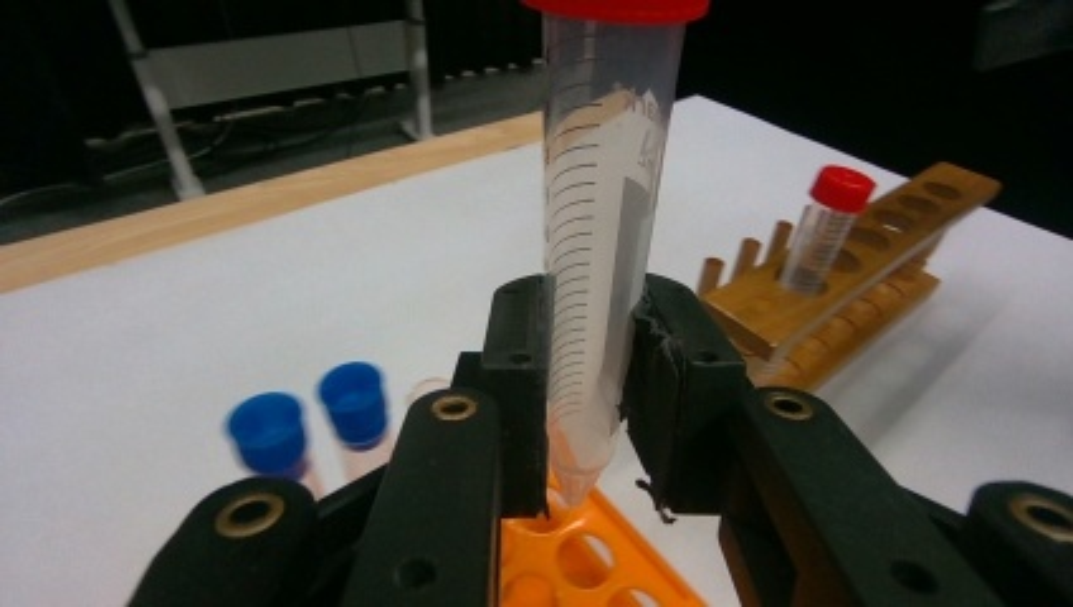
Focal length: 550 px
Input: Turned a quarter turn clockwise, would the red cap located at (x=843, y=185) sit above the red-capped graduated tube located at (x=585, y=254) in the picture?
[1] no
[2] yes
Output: 1
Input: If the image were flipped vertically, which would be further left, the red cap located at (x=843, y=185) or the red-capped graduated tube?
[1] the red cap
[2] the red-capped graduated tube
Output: 2
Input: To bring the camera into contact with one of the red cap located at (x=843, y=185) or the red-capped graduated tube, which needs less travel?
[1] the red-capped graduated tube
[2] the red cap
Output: 1
